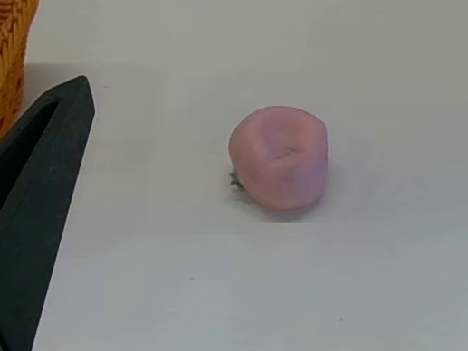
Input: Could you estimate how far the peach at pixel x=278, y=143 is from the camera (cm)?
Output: 35.0 centimetres.
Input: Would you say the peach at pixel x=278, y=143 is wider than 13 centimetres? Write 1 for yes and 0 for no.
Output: 0
